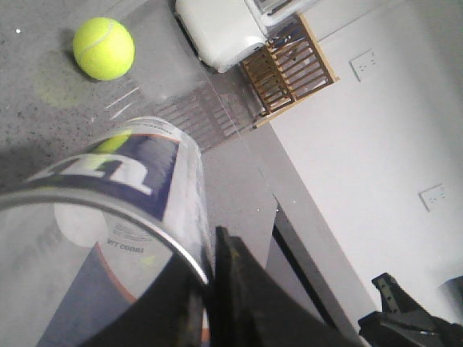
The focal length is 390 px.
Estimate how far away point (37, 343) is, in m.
0.14
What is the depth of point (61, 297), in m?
0.15
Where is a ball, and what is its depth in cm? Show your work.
Position in the image: (103, 44)
Edge pixels: (82, 69), (124, 28)
Span in the image = sqrt((124 - 82)**2 + (69 - 28)**2) = 59 px
True span ~ 6.5 cm
Distance from the camera = focal length * true span / span in the image = 390 * 6.5 / 59 = 43.0 cm
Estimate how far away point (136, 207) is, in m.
0.10
